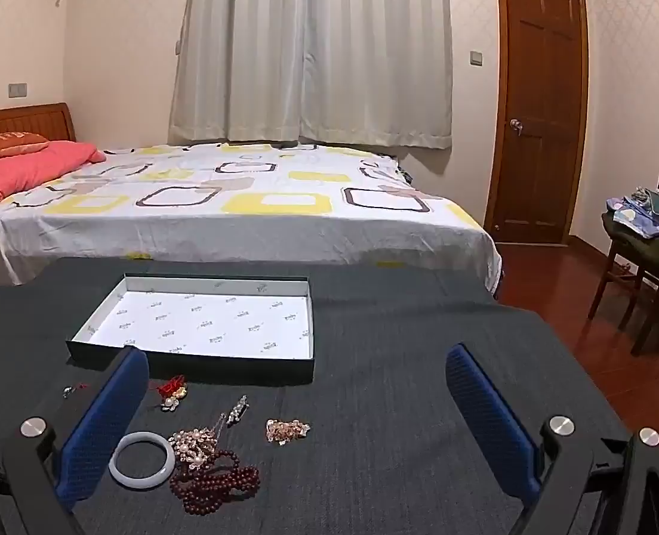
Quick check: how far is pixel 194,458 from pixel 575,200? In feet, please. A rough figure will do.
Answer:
10 feet
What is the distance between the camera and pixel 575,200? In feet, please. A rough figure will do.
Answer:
8 feet
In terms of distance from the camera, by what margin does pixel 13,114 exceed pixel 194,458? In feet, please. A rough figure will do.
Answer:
3 feet
